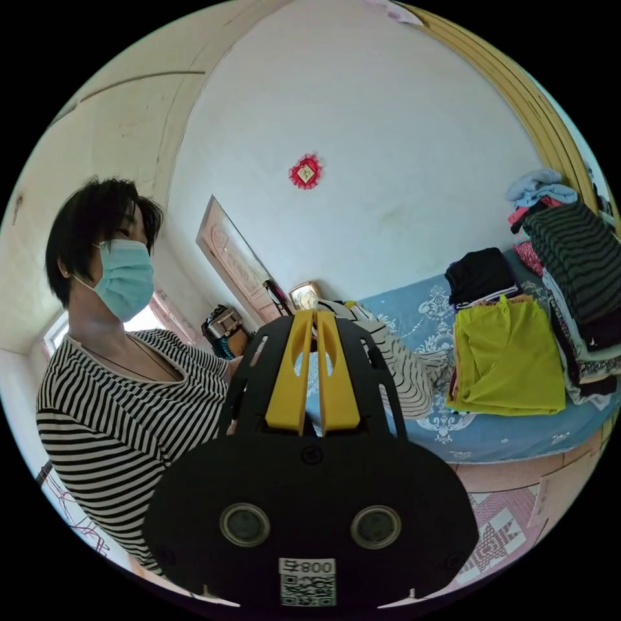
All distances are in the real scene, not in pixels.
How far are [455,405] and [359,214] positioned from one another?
1.619m

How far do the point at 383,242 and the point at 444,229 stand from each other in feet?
1.855

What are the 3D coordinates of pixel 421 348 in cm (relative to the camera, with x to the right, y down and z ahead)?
(63.3, 18.3, 94.4)

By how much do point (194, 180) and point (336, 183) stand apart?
2.650 metres

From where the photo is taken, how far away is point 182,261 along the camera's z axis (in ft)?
13.423

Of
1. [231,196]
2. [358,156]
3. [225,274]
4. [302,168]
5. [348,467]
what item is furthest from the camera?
[225,274]

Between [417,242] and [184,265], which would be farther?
[184,265]

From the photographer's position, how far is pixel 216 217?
2558 millimetres

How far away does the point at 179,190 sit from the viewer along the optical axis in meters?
2.549

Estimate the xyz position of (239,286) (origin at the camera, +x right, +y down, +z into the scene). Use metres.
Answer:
(-1.486, -0.603, 3.460)

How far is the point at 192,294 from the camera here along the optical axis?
167.80 inches

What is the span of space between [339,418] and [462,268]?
1413mm

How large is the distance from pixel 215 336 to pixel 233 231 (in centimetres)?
219.8

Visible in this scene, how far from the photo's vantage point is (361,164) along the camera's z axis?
1197mm

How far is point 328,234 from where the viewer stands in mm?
1793

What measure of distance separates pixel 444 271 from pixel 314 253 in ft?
4.516

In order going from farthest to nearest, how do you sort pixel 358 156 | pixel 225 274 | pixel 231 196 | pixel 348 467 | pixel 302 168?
pixel 225 274 → pixel 231 196 → pixel 302 168 → pixel 358 156 → pixel 348 467

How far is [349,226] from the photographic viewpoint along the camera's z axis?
5.330 ft

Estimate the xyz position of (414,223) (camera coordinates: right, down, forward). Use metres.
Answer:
(0.869, -0.793, 1.290)

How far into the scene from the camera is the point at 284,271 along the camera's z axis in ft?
8.050

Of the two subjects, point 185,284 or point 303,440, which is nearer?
point 303,440

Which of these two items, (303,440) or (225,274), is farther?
(225,274)

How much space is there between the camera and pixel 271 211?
196.5 centimetres
